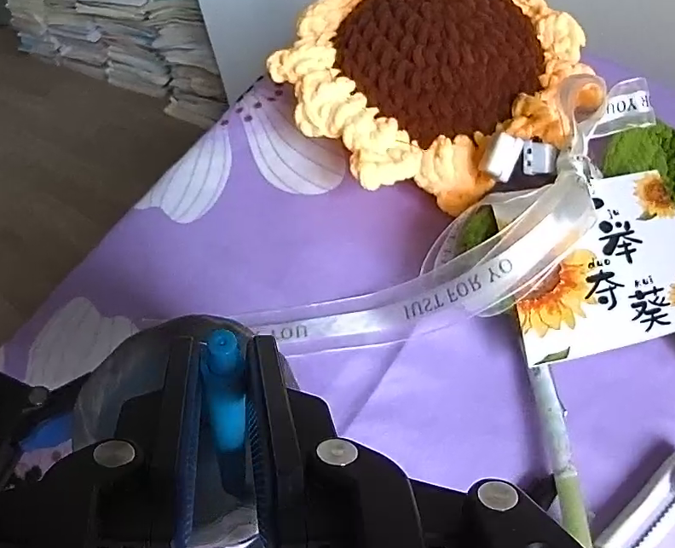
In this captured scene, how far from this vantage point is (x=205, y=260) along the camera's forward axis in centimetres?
29.0

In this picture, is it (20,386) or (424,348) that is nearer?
(20,386)

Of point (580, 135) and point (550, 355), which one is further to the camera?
point (580, 135)

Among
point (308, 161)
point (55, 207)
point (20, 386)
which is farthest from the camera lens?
point (55, 207)

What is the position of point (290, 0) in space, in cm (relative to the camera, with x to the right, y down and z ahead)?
(-5.2, -37.3, 65.1)

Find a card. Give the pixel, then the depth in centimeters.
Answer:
(619, 281), 23.5 centimeters

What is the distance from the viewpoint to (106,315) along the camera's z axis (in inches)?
10.69

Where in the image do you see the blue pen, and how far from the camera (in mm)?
(224, 405), 122 mm

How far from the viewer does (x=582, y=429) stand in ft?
0.750

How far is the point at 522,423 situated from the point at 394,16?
0.743ft

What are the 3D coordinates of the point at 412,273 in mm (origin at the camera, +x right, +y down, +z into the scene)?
(40, 0, 279)

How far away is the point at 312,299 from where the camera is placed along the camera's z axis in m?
0.274

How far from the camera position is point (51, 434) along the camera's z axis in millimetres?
159

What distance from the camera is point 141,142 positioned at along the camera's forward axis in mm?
1101

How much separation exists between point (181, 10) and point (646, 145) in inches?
35.28

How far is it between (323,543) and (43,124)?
4.584 feet

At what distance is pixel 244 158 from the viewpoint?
1.087 ft

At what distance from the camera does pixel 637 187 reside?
25.4cm

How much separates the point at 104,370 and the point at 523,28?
28.7 cm
